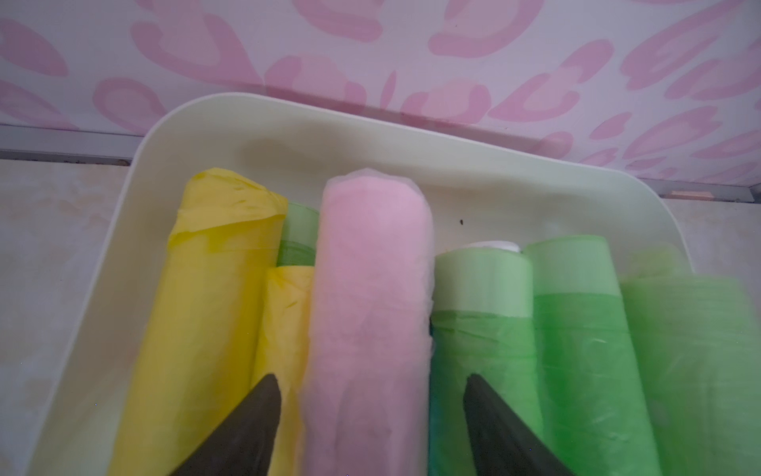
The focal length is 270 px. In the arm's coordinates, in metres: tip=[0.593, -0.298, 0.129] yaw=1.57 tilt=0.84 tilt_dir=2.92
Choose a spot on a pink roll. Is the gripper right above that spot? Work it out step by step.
Pink roll: pixel (368, 367)
Where the gripper would land: (372, 387)
Error right in the picture ~ -0.004 m
Error up in the picture ~ 0.007 m
Picture right, in the arm's axes = (cos(yaw), sin(yaw)) = (cos(1.57), sin(1.57)) = (0.001, 1.000)
Picture up, in the arm's axes = (-sin(yaw), cos(yaw)) = (-1.000, 0.001)
Move = error right * picture right + error up * picture up = -0.004 * (0.001, 1.000) + 0.007 * (-1.000, 0.001) = (-0.007, -0.004) m
New position = tip + move = (0.593, -0.298) + (-0.007, -0.004) = (0.586, -0.302) m
Length of the move = sqrt((-0.007)**2 + (-0.004)**2) = 0.008 m
Lined up (within 0.02 m)? 0.008 < 0.02, so yes
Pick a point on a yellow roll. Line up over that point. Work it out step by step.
Yellow roll: pixel (191, 377)
Where the gripper would land: (372, 387)
Error right in the picture ~ -0.068 m
Error up in the picture ~ 0.002 m
Picture right, in the arm's axes = (cos(yaw), sin(yaw)) = (cos(1.57), sin(1.57)) = (0.001, 1.000)
Picture up, in the arm's axes = (-sin(yaw), cos(yaw)) = (-1.000, 0.001)
Move = error right * picture right + error up * picture up = -0.068 * (0.001, 1.000) + 0.002 * (-1.000, 0.001) = (-0.002, -0.068) m
New position = tip + move = (0.593, -0.298) + (-0.002, -0.068) = (0.591, -0.366) m
Length of the move = sqrt((-0.002)**2 + (-0.068)**2) = 0.068 m
Lined up before the move (within 0.02 m)? 0.068 >= 0.02, so no
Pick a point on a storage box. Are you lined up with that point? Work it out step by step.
Storage box: pixel (500, 194)
Where the gripper would land: (372, 387)
Error right in the picture ~ 0.131 m
Error up in the picture ~ 0.126 m
Picture right, in the arm's axes = (cos(yaw), sin(yaw)) = (cos(1.57), sin(1.57)) = (0.001, 1.000)
Picture up, in the arm's axes = (-sin(yaw), cos(yaw)) = (-1.000, 0.001)
Move = error right * picture right + error up * picture up = 0.131 * (0.001, 1.000) + 0.126 * (-1.000, 0.001) = (-0.126, 0.131) m
New position = tip + move = (0.593, -0.298) + (-0.126, 0.131) = (0.467, -0.167) m
Length of the move = sqrt((-0.126)**2 + 0.131**2) = 0.182 m
Lined up (within 0.02 m)? 0.182 >= 0.02, so no
